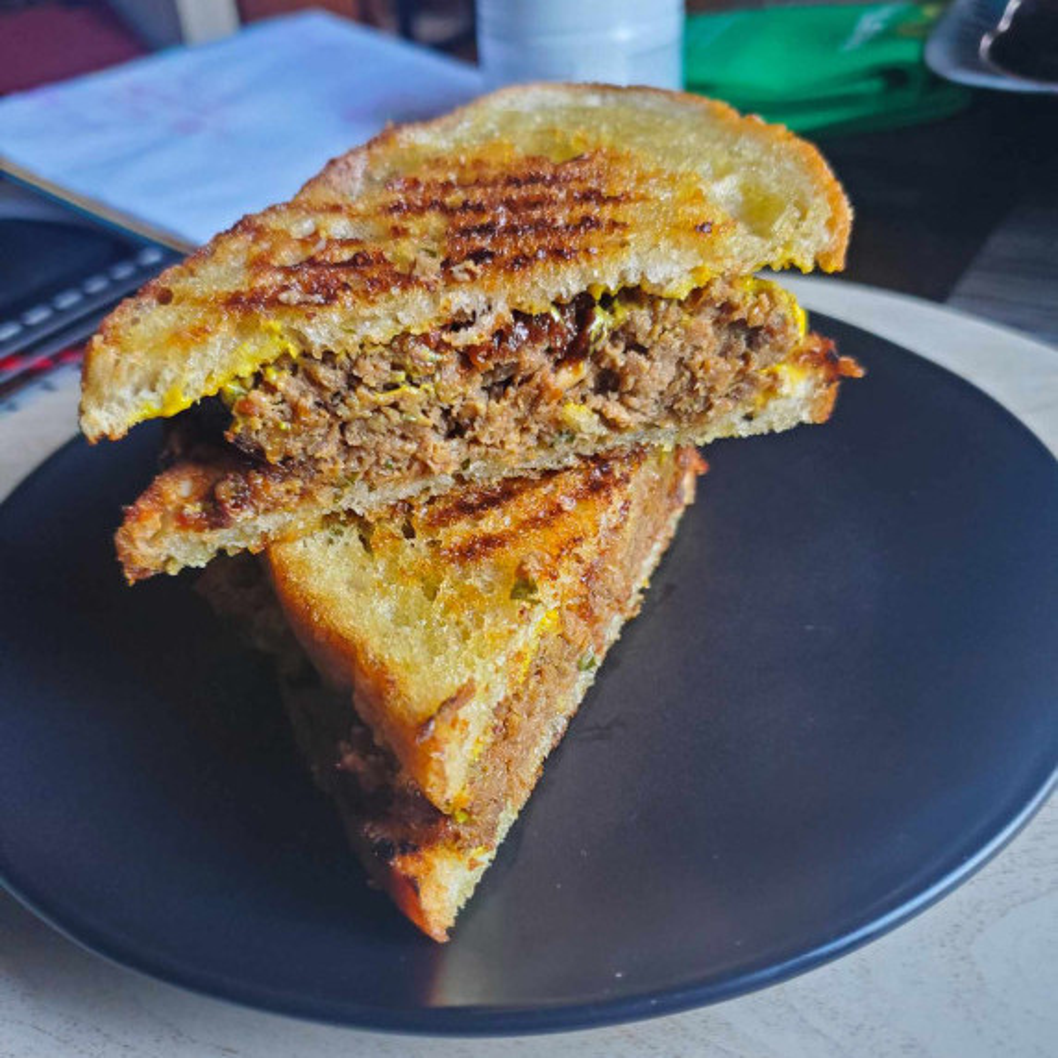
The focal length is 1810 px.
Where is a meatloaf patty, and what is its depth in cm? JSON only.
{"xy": [518, 380], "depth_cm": 30.2}
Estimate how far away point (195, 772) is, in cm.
27.4
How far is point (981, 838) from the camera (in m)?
0.247
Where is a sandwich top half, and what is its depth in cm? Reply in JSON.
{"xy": [476, 313], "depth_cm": 29.5}
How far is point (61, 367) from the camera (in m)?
0.392
